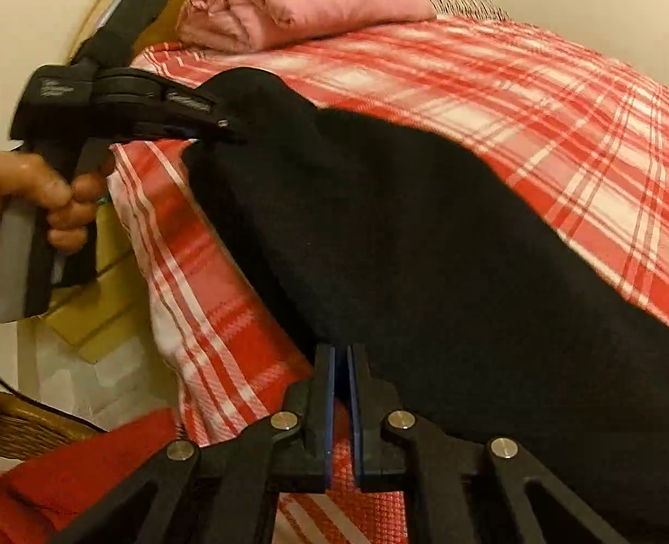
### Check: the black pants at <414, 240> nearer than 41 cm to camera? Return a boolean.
True

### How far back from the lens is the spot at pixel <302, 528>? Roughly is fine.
11 cm.

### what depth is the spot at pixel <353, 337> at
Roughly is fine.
14 cm.

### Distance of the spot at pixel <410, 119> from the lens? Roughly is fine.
28 cm.

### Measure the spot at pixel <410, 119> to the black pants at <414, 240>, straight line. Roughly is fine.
17 cm.

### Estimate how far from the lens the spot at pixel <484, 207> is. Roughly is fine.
17 cm.

